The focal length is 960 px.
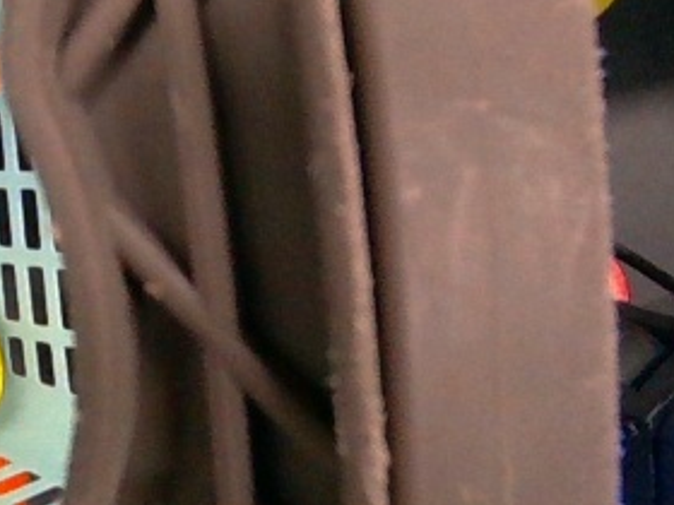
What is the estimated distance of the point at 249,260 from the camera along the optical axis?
0.249 feet

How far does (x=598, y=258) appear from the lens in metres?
0.081

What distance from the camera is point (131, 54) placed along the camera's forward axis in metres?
0.076

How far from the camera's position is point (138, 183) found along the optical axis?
7.7cm

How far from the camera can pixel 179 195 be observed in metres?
0.076

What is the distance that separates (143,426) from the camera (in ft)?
0.259

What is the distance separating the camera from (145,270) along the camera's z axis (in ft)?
0.246
